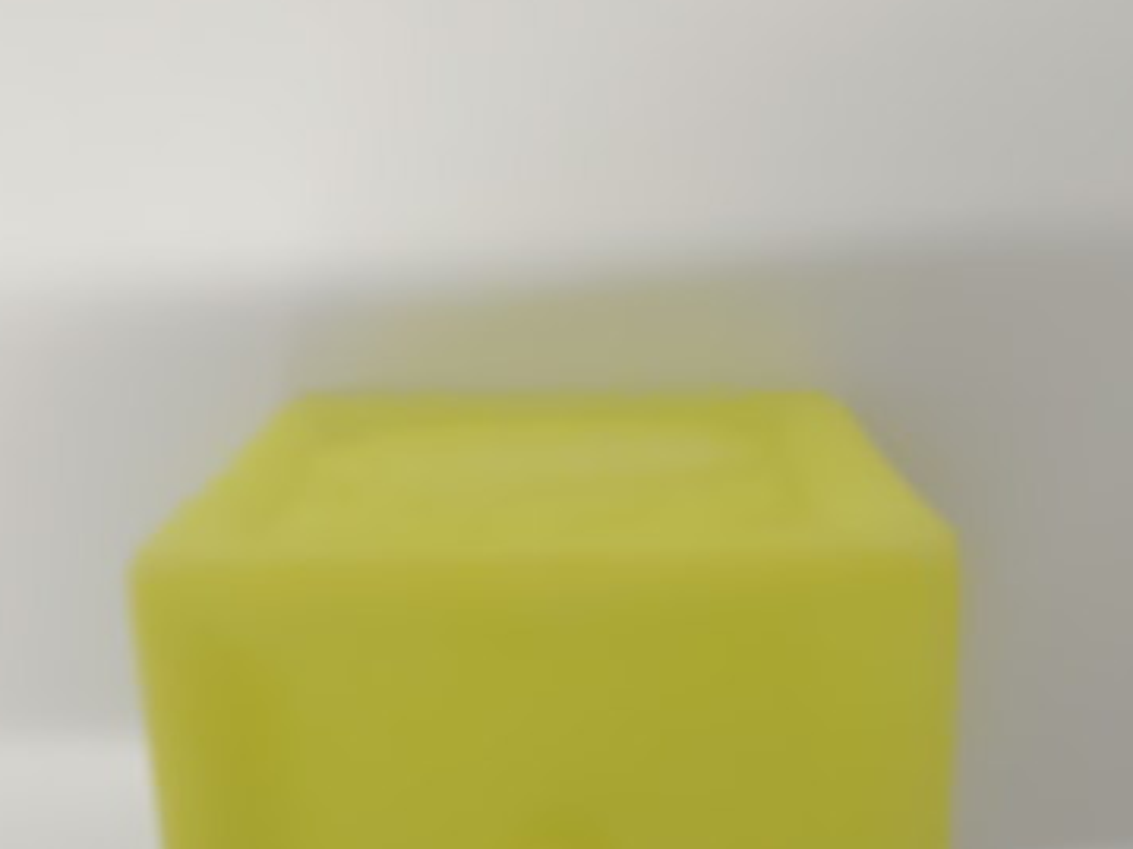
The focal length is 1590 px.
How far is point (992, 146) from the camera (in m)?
0.147
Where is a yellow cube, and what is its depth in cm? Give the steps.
Location: (547, 702)
Edges: (164, 828), (943, 822)
Apparent size = √((943 - 164)² + (828 - 822)²) = 779 px
Actual size ≈ 5.3 cm
Distance from the camera = focal length × actual size / apparent size = 1590 × 5.3 / 779 = 10.8 cm
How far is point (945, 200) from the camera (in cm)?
14.8
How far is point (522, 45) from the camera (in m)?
0.145
